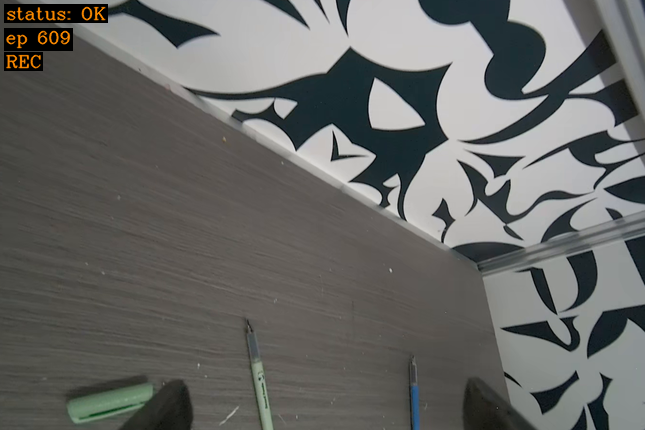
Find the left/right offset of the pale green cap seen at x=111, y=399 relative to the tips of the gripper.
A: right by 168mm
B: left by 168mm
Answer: B
